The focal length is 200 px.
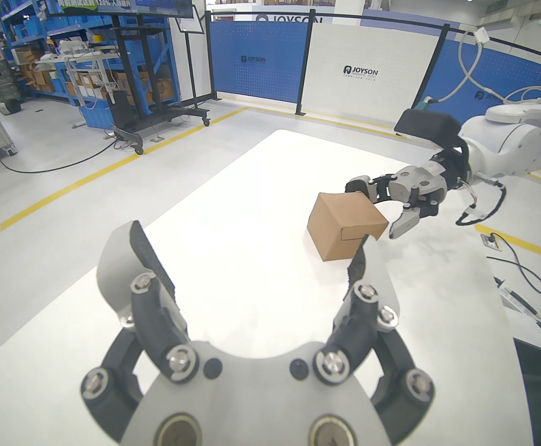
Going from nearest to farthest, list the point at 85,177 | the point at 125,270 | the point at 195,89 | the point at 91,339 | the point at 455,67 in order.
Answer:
the point at 125,270 < the point at 91,339 < the point at 85,177 < the point at 455,67 < the point at 195,89

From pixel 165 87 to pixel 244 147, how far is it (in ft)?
5.068

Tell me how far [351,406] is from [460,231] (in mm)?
561

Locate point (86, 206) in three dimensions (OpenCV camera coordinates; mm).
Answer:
(-1156, -135, 1306)

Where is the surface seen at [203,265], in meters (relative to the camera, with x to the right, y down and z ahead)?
(-0.083, 0.058, 0.305)

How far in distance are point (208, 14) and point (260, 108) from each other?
1.435 m

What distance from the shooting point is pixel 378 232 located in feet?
0.984

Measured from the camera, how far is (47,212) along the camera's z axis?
1253 millimetres

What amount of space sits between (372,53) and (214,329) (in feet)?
10.382

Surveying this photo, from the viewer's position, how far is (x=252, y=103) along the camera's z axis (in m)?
3.286

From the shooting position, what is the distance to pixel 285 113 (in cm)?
305.0

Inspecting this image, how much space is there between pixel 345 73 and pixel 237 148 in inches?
69.10

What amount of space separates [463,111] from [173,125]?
11.173ft

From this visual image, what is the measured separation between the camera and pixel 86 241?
1091mm

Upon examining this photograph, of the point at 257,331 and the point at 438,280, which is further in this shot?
the point at 438,280

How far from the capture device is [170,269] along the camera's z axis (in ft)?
0.964

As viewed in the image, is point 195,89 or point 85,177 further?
point 195,89

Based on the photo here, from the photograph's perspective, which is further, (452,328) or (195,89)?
(195,89)

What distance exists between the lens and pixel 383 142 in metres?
2.383

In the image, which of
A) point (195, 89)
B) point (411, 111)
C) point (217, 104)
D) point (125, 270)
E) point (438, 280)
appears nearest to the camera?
point (125, 270)

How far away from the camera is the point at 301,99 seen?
286.5cm

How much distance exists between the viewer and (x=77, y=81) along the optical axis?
2.328 meters

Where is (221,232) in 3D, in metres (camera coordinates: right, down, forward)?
(-0.066, 0.009, 0.358)
